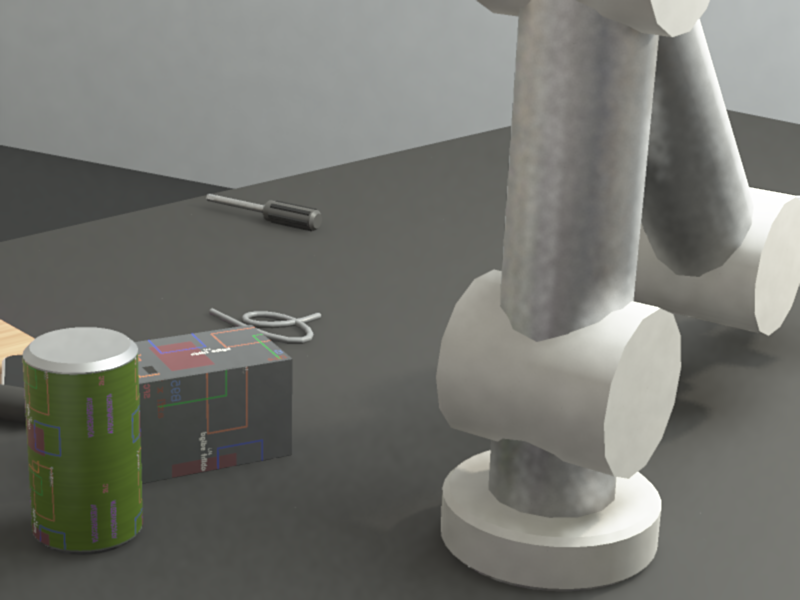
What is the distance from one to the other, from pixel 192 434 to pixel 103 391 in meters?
0.138

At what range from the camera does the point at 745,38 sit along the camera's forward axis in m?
3.202

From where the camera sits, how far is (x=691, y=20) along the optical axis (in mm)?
823

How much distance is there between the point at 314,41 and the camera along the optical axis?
3714mm

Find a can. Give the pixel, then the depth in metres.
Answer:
(83, 439), 0.880 metres

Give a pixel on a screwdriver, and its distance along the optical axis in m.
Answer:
(277,212), 1.542 m

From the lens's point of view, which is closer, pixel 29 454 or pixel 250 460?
pixel 29 454

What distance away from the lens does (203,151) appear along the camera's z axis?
156.32 inches

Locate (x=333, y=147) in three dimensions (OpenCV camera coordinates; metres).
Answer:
(-0.163, -0.374, 3.773)

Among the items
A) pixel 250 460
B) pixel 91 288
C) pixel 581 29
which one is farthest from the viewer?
pixel 91 288

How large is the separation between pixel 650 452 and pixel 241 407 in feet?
0.903

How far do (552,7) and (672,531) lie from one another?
1.135ft

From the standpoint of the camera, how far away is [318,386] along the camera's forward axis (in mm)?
1161

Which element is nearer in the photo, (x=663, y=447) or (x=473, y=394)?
(x=473, y=394)

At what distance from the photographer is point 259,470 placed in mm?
1023

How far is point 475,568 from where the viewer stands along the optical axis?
0.899 meters

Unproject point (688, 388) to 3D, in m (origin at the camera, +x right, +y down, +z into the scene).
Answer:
(0.221, 0.068, 1.180)

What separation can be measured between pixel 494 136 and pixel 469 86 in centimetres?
162.8

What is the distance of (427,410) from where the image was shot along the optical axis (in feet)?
3.692
